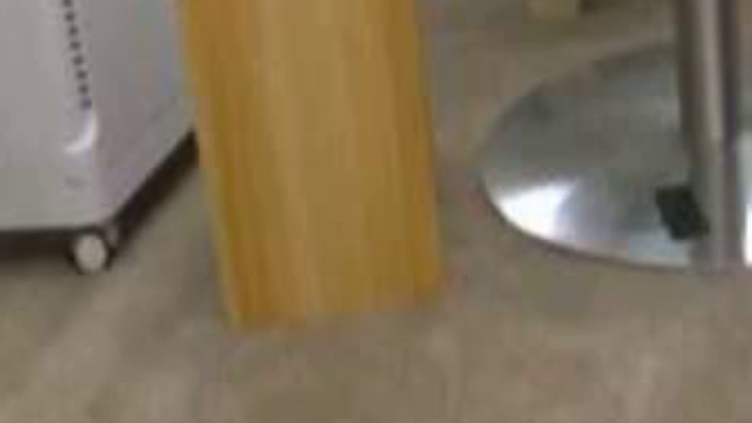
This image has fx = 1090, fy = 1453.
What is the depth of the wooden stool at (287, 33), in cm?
104.3
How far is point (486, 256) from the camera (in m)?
1.134
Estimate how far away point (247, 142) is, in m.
1.072
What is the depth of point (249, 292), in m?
1.115
